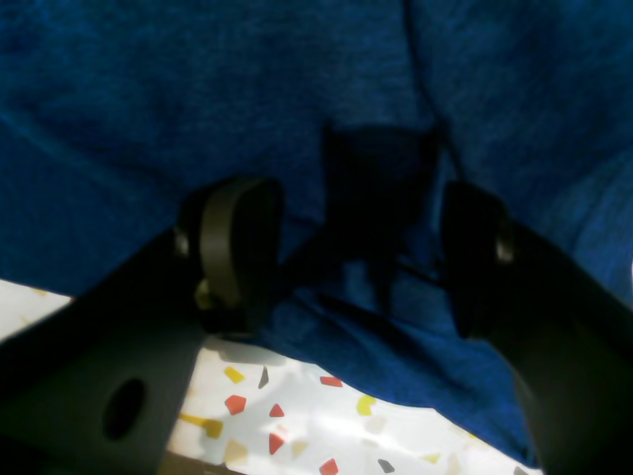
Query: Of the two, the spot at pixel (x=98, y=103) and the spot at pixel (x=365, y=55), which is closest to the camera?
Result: spot at pixel (x=365, y=55)
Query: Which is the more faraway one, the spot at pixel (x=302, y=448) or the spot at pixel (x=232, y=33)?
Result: spot at pixel (x=302, y=448)
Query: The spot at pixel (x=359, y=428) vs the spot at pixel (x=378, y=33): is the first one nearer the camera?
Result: no
